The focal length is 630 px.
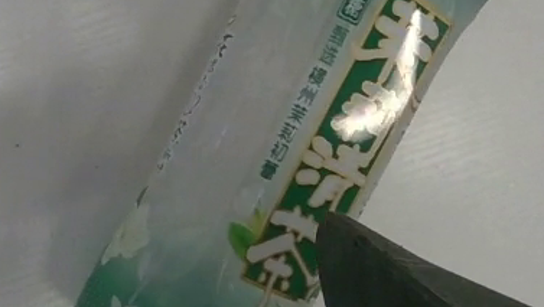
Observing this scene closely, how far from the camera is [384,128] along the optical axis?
170mm

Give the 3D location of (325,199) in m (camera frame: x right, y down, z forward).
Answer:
(0.013, 0.012, 0.166)

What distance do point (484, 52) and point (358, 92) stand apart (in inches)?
4.26

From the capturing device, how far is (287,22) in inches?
6.53

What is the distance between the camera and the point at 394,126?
0.172 meters

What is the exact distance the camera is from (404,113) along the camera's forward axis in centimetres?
17.3

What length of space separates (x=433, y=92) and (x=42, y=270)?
15.8cm

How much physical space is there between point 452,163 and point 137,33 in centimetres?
13.2

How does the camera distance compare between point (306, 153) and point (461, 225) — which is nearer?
point (306, 153)

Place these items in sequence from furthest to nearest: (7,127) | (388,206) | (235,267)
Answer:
(388,206)
(7,127)
(235,267)

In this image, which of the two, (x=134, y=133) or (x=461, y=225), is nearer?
(x=134, y=133)

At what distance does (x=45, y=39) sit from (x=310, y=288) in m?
0.112

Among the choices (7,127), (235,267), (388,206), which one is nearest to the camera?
(235,267)

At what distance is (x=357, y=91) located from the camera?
16.5 centimetres

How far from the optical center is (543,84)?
267 millimetres

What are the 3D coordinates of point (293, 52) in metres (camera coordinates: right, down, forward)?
(0.005, -0.026, 0.164)

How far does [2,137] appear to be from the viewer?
193 mm

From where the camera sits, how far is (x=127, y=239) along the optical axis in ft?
0.554

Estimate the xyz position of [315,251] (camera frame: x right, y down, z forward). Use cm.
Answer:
(1.1, 2.6, 16.8)

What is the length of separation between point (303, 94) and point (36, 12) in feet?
0.301

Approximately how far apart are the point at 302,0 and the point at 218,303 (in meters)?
0.081

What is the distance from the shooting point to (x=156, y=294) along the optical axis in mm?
162

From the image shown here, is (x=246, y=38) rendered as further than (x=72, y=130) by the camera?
No
